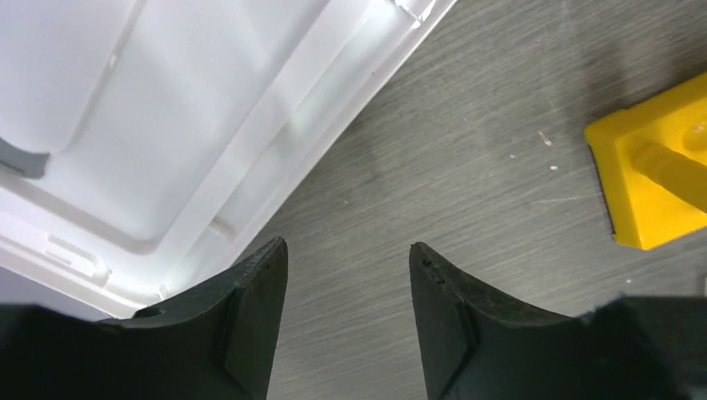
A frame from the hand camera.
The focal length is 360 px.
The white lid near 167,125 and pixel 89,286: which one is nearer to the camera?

the white lid near 167,125

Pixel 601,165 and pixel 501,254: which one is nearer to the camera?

pixel 601,165

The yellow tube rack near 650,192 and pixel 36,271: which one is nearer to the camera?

the yellow tube rack near 650,192

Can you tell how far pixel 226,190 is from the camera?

approx. 7 inches

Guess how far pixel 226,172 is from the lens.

approx. 7 inches

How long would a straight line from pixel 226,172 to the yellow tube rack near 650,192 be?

approx. 8 inches

